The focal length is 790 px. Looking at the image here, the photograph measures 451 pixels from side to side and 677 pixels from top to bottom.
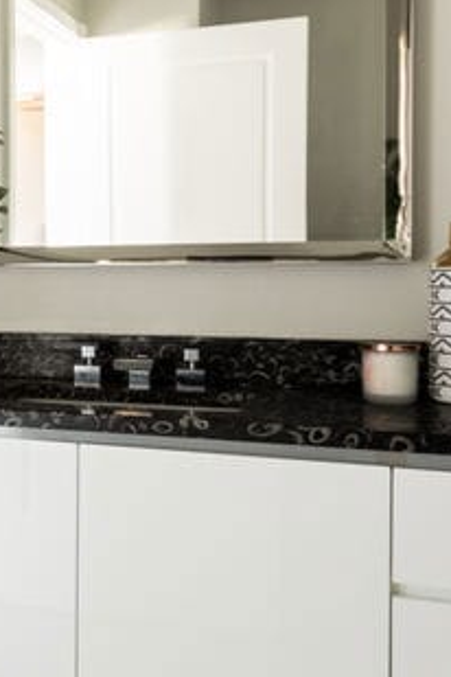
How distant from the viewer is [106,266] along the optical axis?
5.73 ft

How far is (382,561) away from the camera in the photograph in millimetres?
1173

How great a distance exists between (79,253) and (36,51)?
469mm

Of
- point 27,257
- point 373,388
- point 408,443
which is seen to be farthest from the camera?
point 27,257

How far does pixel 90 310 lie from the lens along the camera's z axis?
5.85 feet

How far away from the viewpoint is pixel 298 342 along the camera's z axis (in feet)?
5.36

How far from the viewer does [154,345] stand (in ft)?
5.58

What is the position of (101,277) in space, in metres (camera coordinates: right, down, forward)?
(-0.28, -0.14, 1.77)

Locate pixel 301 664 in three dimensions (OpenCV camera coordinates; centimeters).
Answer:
(11, 48, 122)

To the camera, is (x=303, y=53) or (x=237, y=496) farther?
(x=303, y=53)

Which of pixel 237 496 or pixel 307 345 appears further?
pixel 307 345

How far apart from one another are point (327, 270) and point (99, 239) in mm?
499

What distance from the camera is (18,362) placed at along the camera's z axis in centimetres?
179

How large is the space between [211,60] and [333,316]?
594 mm

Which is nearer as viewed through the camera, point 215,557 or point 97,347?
point 215,557

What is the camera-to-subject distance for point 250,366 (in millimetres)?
1653

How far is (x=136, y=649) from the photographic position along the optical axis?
1.29m

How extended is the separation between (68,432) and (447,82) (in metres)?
0.99

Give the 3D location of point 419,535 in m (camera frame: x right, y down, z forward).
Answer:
(0.27, 0.28, 1.16)

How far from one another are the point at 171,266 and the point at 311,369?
38 cm

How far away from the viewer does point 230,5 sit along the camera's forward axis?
1618 millimetres

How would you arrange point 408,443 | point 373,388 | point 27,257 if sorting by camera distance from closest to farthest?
point 408,443
point 373,388
point 27,257

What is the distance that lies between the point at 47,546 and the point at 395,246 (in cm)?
86
